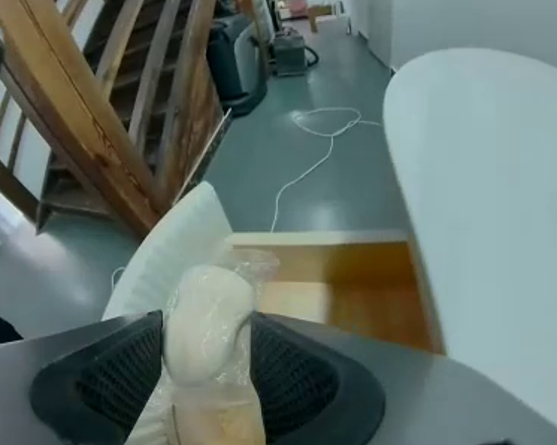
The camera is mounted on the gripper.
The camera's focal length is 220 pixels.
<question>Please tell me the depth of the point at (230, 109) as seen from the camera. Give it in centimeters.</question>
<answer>Roughly 155.7 cm.</answer>
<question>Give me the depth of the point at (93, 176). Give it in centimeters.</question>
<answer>Roughly 46.3 cm.</answer>
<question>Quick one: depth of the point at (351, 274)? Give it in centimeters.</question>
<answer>Roughly 29.9 cm.</answer>
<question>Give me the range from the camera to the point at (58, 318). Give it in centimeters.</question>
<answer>Roughly 75.7 cm.</answer>
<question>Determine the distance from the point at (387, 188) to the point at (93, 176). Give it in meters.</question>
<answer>Roughly 1.211 m.</answer>
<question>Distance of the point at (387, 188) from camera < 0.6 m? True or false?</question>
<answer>False.</answer>
